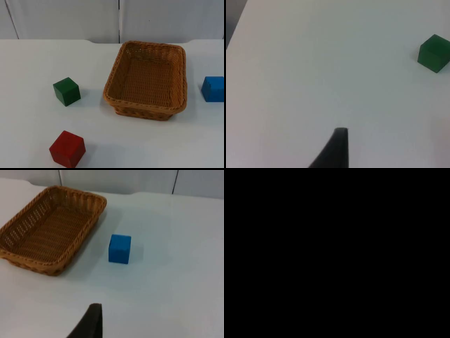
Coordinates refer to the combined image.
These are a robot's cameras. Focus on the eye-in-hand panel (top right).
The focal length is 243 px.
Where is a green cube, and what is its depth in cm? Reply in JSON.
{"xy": [436, 53], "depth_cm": 48.0}
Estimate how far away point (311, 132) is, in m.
0.440
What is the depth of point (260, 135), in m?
0.441
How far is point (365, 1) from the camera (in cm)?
69.3
